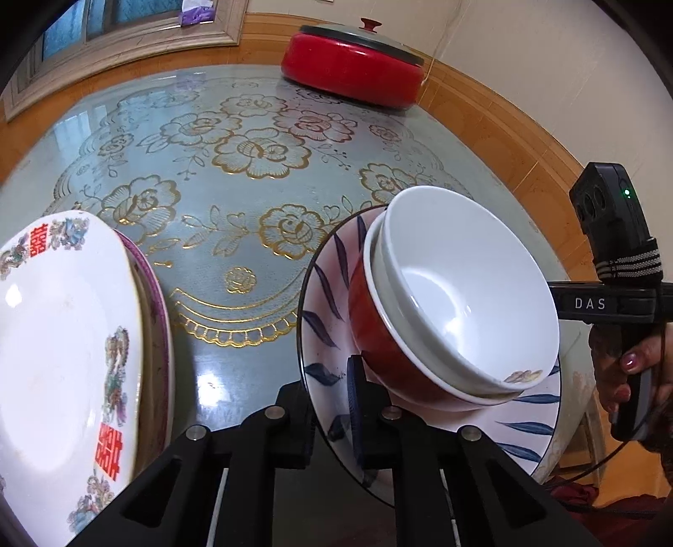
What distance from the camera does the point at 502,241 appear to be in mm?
137

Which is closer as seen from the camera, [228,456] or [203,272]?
[228,456]

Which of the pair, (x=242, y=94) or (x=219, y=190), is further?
(x=242, y=94)

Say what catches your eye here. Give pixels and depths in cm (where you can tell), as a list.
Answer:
- white bowl (467, 290): 15.6 cm
- red bowl (379, 337): 9.9 cm
- red pot (353, 63)
- white plate (63, 337)
- table (253, 177): 21.0 cm

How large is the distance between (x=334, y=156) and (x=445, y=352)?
10.00 inches

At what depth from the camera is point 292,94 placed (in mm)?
354

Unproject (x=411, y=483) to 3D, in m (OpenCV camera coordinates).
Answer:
(0.019, 0.047, 0.049)

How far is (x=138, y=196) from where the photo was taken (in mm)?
166

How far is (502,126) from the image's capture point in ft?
2.654

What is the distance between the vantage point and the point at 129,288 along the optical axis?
3.26 inches

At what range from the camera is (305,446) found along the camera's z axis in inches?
2.66

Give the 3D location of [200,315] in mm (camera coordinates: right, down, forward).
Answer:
(-80, 13, 139)

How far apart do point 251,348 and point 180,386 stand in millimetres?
48

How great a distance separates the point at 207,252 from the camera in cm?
16.1

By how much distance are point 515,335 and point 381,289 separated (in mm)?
95

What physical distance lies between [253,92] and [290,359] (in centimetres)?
44.2

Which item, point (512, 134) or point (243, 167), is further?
point (512, 134)

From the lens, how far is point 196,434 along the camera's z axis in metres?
0.063
